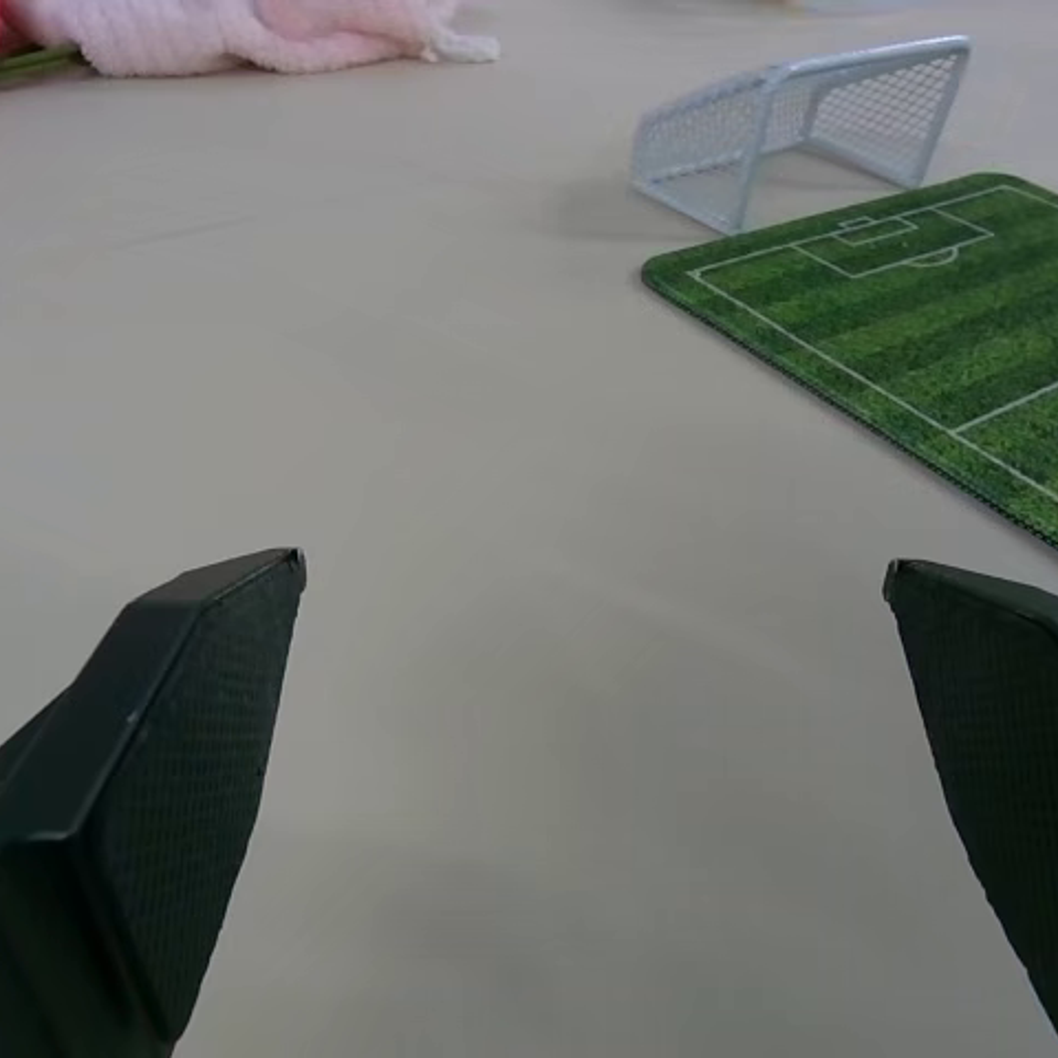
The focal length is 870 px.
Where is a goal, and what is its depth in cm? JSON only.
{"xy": [759, 122], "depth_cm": 28.3}
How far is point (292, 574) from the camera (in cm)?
9.8
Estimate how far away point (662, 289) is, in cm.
28.1
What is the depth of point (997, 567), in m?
0.190
